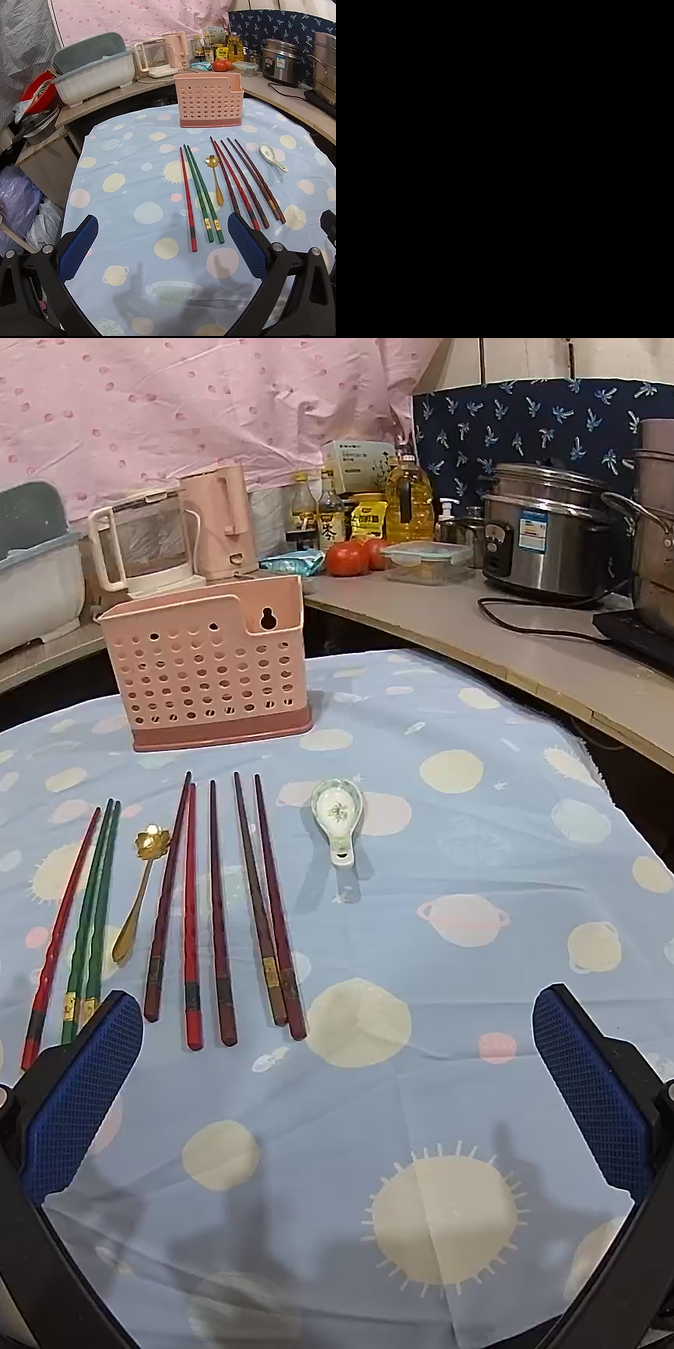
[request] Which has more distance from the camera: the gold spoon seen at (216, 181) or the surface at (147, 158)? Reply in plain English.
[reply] My answer is the surface at (147, 158).
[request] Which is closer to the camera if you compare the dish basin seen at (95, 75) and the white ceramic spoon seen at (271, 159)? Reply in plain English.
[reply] The white ceramic spoon, by the look of it.
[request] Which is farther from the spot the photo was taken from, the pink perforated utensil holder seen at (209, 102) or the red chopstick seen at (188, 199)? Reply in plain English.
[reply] Probably the pink perforated utensil holder.
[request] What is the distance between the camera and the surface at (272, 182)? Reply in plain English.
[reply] Its depth is about 0.265 metres.
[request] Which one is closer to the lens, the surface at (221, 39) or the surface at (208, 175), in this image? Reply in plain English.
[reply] The surface at (208, 175) is the nearer one.
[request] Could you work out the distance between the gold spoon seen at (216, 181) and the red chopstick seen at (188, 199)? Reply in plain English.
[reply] It's about 0.067 metres.
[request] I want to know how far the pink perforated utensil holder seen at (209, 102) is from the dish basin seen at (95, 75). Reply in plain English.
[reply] Best guess: 0.522 metres.
